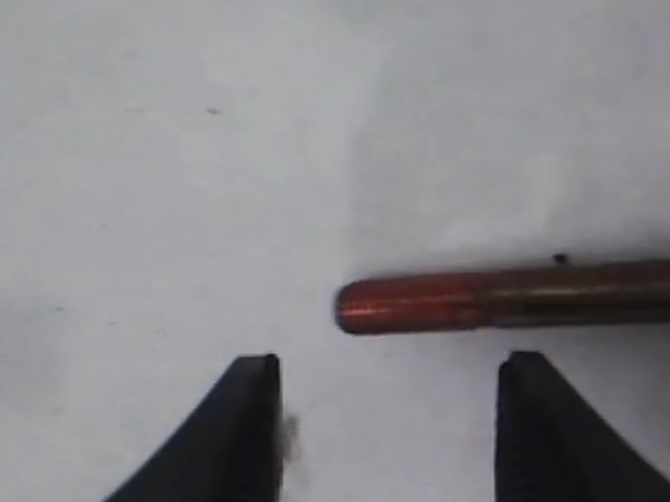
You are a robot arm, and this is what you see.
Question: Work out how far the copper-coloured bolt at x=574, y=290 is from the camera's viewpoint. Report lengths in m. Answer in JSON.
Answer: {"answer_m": 0.129}

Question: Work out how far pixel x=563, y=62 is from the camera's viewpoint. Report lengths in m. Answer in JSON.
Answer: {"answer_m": 0.122}

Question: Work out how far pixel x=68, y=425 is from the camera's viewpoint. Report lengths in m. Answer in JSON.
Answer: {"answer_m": 0.192}

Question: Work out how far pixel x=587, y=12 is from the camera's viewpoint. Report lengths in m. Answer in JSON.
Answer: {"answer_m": 0.118}

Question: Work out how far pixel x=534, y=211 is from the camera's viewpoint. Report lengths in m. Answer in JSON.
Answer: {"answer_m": 0.134}

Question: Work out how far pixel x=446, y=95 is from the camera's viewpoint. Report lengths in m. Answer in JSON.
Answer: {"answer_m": 0.131}

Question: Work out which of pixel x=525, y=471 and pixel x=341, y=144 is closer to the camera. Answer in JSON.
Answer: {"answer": "pixel x=525, y=471"}

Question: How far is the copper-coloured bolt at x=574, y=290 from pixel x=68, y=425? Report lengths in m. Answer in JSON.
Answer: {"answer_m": 0.117}

